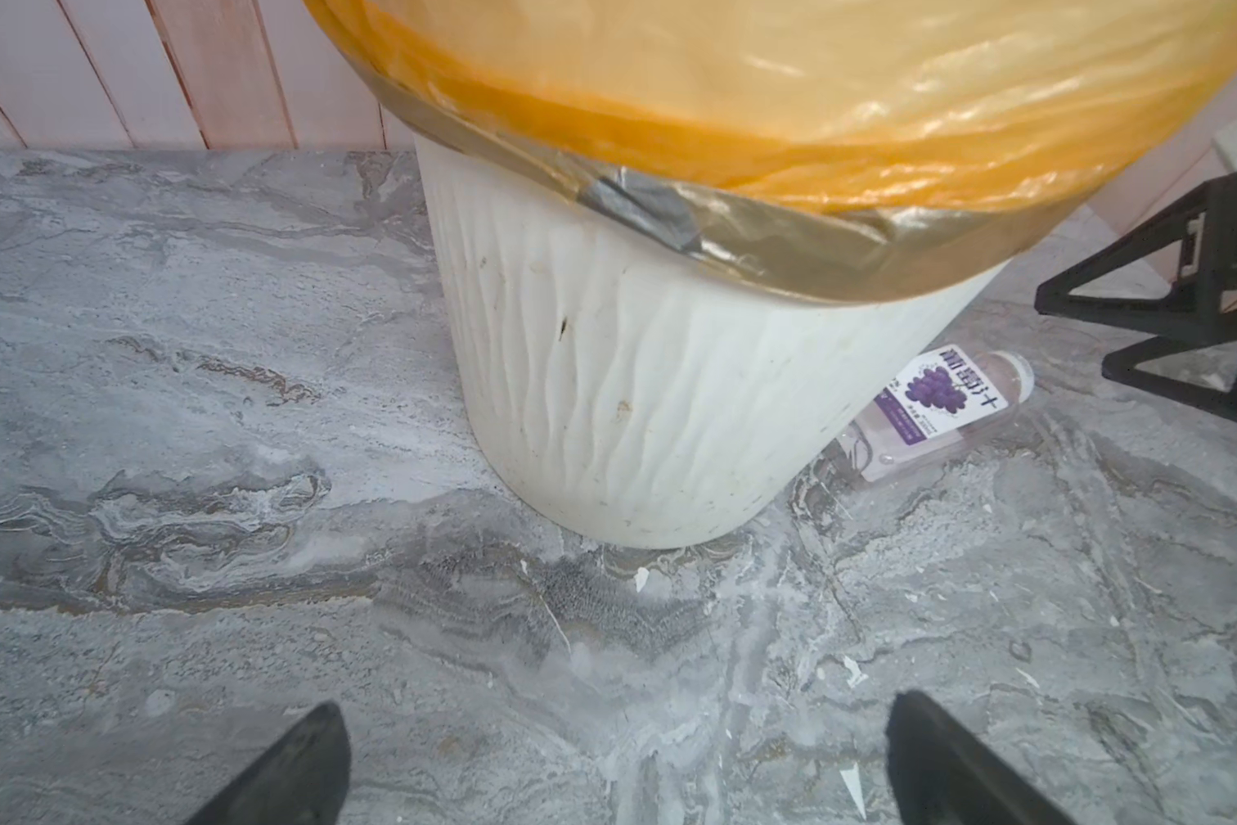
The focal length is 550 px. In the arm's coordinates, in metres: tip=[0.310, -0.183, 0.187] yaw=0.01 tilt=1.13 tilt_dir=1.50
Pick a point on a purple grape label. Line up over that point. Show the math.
Purple grape label: pixel (942, 393)
Where the gripper would land: (548, 816)
Offset right in the picture: about 0.235 m
Offset up in the picture: about 0.206 m
Picture right, in the arm's axes = (cos(yaw), sin(yaw)) = (cos(0.01), sin(0.01)) = (1.000, 0.010)
Picture up, in the arm's axes = (-sin(yaw), cos(yaw)) = (-0.010, 1.000)
Move = offset right * picture right + offset up * picture up = 0.235 * (1.000, 0.010) + 0.206 * (-0.010, 1.000) = (0.233, 0.208) m
Goal = tip + move = (0.310, -0.183) + (0.233, 0.208) = (0.543, 0.025) m
Length of the move = sqrt(0.233^2 + 0.208^2) = 0.312 m
Lined up before moving (within 0.02 m)? 0.312 >= 0.02, so no
